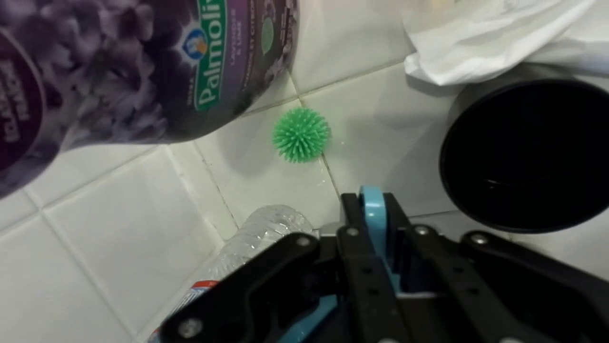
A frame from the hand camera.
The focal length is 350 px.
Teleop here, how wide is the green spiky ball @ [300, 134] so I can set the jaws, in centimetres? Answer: around 3.7 centimetres
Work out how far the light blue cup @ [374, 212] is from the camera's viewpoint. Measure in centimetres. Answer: around 15.0 centimetres
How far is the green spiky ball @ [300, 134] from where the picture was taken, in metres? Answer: around 0.234 metres
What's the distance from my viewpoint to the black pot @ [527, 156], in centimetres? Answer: around 20.3 centimetres
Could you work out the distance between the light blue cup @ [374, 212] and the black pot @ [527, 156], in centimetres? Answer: around 11.6 centimetres
